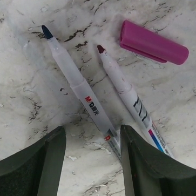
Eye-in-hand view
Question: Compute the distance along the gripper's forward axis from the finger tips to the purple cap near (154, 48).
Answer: 1.3cm

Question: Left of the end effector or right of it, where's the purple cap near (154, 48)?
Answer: Right

